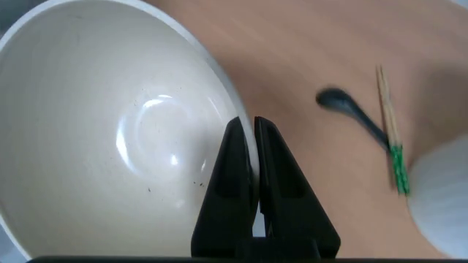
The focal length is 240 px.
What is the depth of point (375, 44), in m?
0.431
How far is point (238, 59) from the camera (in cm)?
42.6
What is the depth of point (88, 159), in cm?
15.9
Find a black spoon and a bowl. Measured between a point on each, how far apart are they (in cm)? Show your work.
Black spoon: pixel (333, 98), depth ~ 35.2 cm
Bowl: pixel (121, 103), depth ~ 16.0 cm
Gap in the image plane ~ 22.5 cm
Depth gap = 35.2 - 16.0 = 19.2 cm
Distance = sqrt(gap in the image plane**2 + depth gap**2) = sqrt(22.5**2 + 19.2**2) = 29.6 cm
